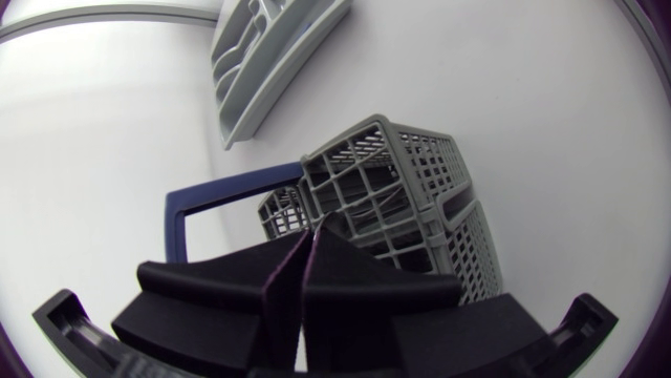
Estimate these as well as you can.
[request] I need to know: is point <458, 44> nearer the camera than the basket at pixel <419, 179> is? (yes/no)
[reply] No
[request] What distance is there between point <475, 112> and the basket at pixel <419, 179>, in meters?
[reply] 0.115 m
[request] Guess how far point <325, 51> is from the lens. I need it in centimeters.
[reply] 29.4 cm
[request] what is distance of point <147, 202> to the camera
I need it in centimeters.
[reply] 53.3 cm
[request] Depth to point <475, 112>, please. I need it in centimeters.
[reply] 17.0 cm
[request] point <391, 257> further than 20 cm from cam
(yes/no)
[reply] No
